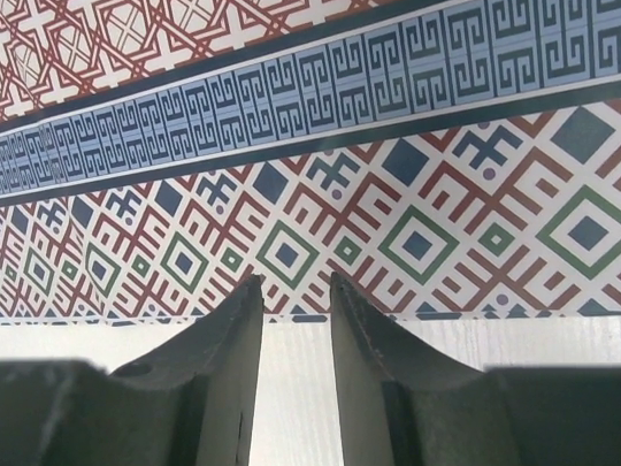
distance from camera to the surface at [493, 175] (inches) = 7
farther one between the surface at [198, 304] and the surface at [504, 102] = surface at [198, 304]
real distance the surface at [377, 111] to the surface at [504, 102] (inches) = 2
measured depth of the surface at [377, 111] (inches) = 7
